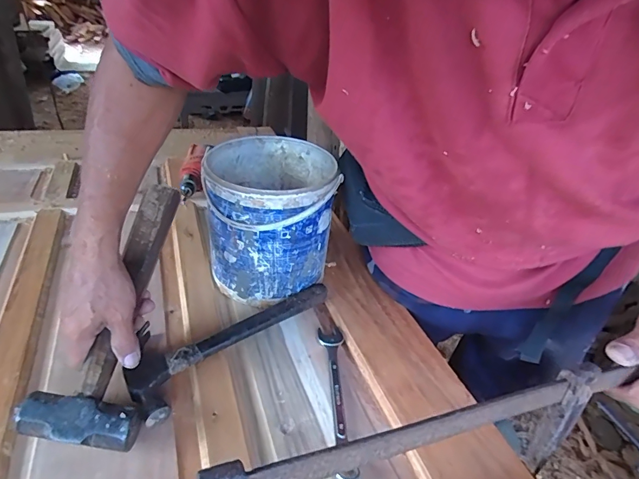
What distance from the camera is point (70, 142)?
897 mm

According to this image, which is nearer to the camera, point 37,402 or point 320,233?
point 37,402

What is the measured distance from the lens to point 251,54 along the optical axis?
0.285m

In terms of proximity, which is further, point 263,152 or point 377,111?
point 263,152

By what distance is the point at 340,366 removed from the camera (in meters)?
0.505

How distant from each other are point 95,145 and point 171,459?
0.310m

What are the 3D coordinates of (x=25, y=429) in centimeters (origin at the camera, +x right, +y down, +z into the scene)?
(-26.9, 17.4, 33.9)

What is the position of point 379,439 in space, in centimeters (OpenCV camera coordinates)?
(3.9, 13.4, 27.1)

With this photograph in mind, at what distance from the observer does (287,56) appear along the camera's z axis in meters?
0.283

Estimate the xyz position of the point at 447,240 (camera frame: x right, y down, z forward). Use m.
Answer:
(0.125, 0.001, 0.412)

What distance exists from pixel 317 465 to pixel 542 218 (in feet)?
0.857

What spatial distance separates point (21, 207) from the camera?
2.182 ft

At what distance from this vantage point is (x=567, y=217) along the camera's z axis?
0.351 meters

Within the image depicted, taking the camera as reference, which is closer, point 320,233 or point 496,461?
point 496,461

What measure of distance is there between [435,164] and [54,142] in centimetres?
93.0

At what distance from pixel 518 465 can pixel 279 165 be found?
476mm

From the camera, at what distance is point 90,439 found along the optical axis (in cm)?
34.2

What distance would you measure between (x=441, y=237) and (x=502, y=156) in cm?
12.9

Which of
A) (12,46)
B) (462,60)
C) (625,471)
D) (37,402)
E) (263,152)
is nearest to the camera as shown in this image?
(462,60)

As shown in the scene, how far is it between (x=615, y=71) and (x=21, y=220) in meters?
0.789

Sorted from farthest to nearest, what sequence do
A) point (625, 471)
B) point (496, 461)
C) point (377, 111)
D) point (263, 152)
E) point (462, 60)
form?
point (625, 471)
point (263, 152)
point (496, 461)
point (377, 111)
point (462, 60)

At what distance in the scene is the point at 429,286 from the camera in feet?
1.813

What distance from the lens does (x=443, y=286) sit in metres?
0.543
